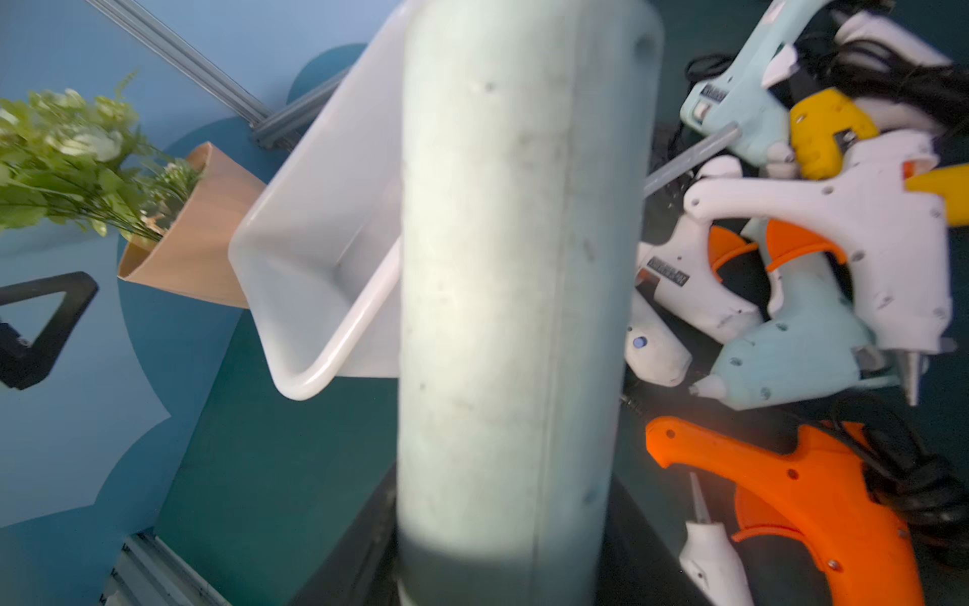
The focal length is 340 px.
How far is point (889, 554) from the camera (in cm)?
15.6
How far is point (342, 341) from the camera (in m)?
0.249
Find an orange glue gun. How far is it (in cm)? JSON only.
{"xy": [802, 499], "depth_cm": 17.6}
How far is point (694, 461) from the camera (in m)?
0.206
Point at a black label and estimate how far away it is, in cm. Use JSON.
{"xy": [657, 263], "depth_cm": 26.4}
